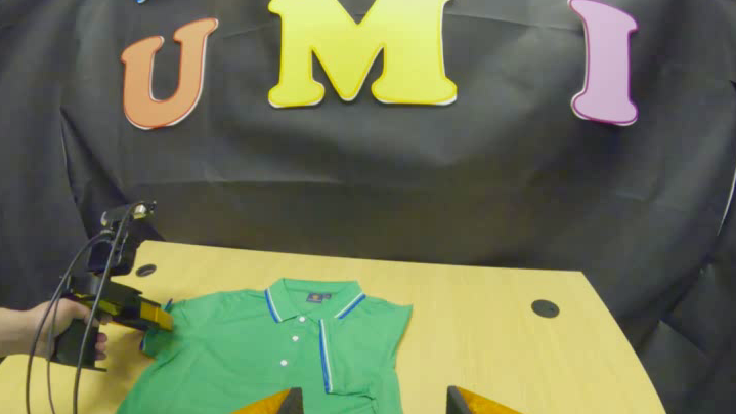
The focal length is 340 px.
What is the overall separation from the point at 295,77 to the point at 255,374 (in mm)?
572

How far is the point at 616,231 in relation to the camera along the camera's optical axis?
1.854ft

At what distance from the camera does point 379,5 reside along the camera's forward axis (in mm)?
510

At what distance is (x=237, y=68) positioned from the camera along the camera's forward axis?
58.3cm

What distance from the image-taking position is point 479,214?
0.610 m

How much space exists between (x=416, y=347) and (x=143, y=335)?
1.453 feet

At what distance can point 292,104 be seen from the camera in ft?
1.942

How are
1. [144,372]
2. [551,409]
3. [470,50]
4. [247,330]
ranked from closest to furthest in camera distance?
[551,409]
[144,372]
[247,330]
[470,50]

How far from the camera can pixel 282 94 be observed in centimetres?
58.9

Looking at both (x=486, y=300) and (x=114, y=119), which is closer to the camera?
(x=486, y=300)

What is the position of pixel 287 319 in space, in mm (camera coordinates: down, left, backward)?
(197, 129, -477)

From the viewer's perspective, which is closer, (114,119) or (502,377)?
(502,377)

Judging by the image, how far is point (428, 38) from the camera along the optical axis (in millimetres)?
517

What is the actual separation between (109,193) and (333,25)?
2.405ft

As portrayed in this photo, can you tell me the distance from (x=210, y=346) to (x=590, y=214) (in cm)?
75.5

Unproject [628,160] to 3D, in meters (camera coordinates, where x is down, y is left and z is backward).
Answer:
(-0.134, -0.527, -0.512)

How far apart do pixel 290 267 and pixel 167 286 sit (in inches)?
10.48

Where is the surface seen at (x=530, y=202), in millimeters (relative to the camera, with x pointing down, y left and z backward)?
(-19, -316, -586)

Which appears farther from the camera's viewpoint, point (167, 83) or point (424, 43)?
point (167, 83)

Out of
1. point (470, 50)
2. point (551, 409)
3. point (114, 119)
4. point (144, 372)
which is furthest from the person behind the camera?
point (114, 119)

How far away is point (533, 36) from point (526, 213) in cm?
40.1

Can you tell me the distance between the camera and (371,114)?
0.578 meters

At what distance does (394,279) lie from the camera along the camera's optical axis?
1.980ft
